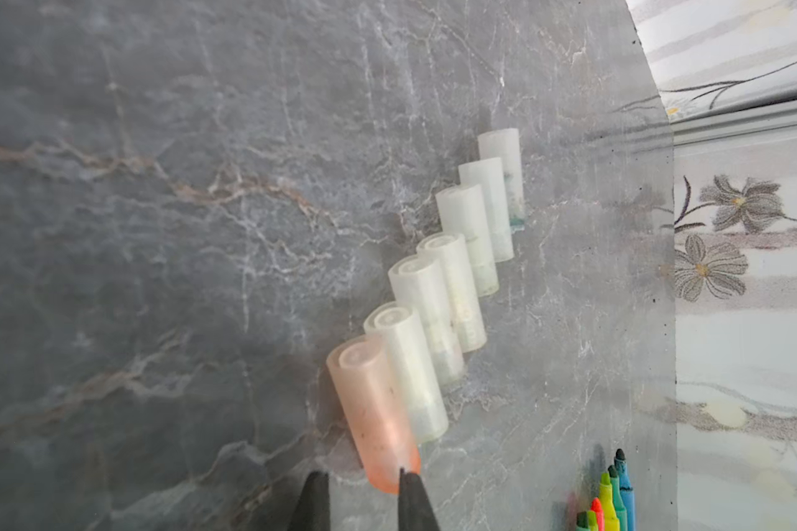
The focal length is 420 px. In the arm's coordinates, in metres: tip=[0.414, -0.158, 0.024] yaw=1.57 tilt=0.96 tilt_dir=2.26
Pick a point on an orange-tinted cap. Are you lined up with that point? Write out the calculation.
Orange-tinted cap: pixel (373, 413)
Spot straight below the gripper: (320, 477)
Offset right in the image ≈ 0.007 m
Offset up in the image ≈ 0.015 m
Image right, in the arm's axes = (cos(yaw), sin(yaw)) = (cos(1.57), sin(1.57)) = (0.001, 1.000)
Image up, in the arm's axes = (-sin(yaw), cos(yaw)) = (-1.000, 0.001)
Move = offset right × image right + offset up × image up = 0.007 × (0.001, 1.000) + 0.015 × (-1.000, 0.001) = (-0.015, 0.007) m
Goal = tip + move = (0.414, -0.158) + (-0.015, 0.007) = (0.399, -0.151) m
Distance to move = √((-0.015)² + 0.007²) = 0.017 m
Lined up (within 0.02 m)? 0.017 < 0.02, so yes
